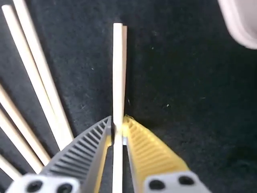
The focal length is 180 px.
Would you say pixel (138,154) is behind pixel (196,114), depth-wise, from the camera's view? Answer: no
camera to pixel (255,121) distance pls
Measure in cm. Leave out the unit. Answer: 11.9
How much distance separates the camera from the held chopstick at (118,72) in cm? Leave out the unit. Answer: 11.5
